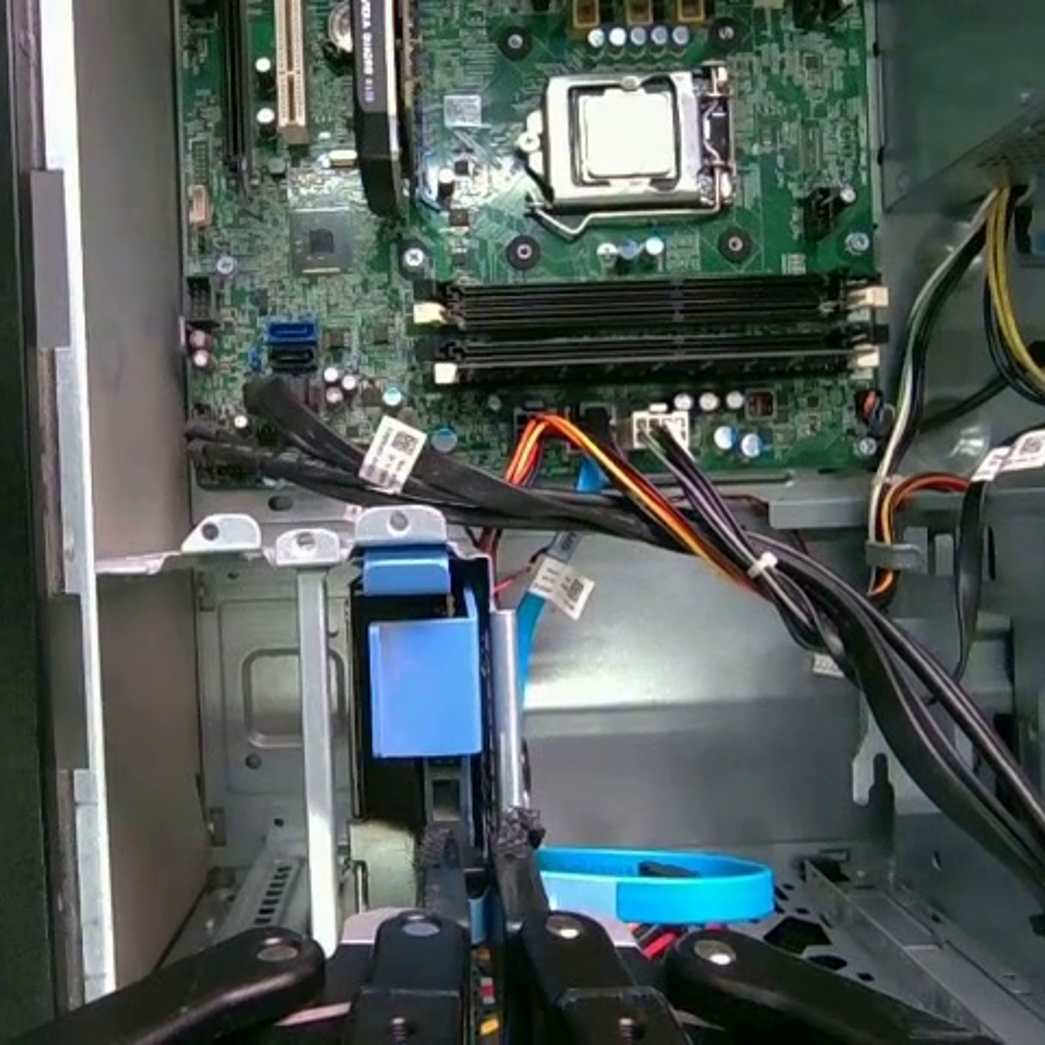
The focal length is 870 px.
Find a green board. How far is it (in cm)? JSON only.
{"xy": [797, 81], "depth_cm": 30.3}
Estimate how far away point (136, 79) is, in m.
0.260
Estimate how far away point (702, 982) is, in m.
0.097
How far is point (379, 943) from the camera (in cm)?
10.7
